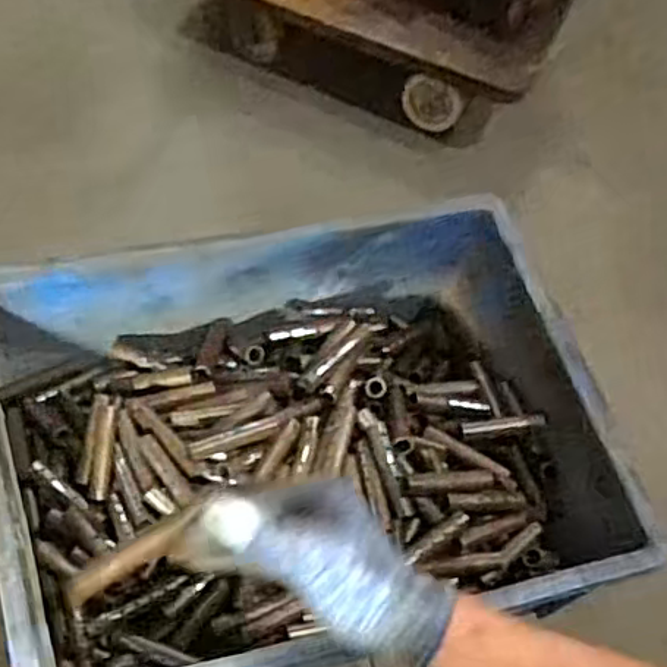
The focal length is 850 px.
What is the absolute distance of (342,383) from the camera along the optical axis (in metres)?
0.748

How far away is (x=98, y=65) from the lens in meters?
2.049

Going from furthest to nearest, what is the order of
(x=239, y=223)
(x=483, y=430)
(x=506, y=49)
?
1. (x=506, y=49)
2. (x=239, y=223)
3. (x=483, y=430)

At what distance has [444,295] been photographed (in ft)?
2.897

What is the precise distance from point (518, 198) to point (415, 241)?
147.2 centimetres

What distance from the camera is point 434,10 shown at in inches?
83.73

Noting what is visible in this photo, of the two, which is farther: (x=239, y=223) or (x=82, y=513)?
(x=239, y=223)

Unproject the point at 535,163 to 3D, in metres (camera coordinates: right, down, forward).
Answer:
(0.480, -0.383, 2.223)

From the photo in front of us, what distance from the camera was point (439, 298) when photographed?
34.79 inches

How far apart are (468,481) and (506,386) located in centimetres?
12.3

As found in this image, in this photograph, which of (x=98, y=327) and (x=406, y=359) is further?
(x=406, y=359)

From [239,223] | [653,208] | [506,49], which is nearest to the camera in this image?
[239,223]

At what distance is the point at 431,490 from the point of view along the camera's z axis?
0.661 m

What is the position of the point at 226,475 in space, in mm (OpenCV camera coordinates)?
(-84, 114, 659)

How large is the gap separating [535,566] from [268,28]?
5.788 feet

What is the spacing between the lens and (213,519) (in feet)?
1.332

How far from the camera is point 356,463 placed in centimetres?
67.0

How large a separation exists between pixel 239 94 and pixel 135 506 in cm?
172.1

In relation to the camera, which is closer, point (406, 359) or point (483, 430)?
point (483, 430)

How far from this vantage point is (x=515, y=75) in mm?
2109

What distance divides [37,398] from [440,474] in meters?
0.355

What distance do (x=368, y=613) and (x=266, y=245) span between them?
1.343 ft

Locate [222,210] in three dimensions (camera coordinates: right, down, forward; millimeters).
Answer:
(-198, -203, 1557)
